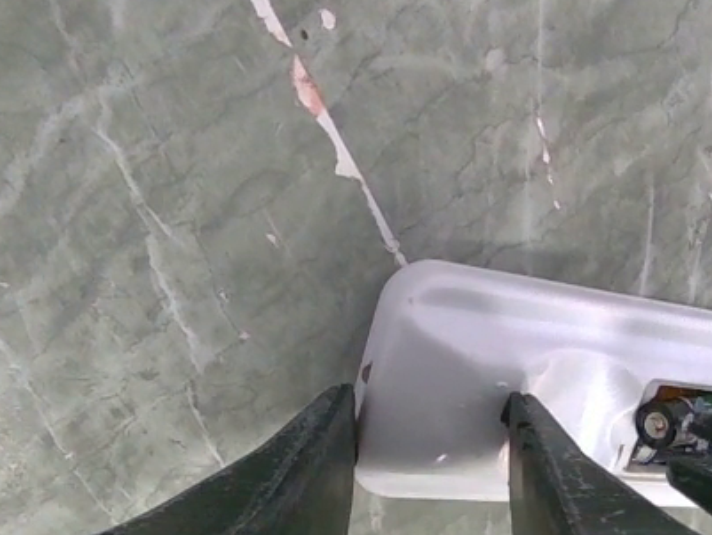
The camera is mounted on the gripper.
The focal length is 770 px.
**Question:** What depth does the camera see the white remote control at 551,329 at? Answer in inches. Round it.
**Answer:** 6 inches.

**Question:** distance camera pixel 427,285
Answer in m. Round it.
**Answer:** 0.14 meters.

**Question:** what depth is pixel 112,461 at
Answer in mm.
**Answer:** 152 millimeters.

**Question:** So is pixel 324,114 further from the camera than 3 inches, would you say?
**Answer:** Yes.

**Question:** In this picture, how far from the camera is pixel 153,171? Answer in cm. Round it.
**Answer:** 14 centimeters.

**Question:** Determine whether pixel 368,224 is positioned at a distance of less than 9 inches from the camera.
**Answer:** Yes.

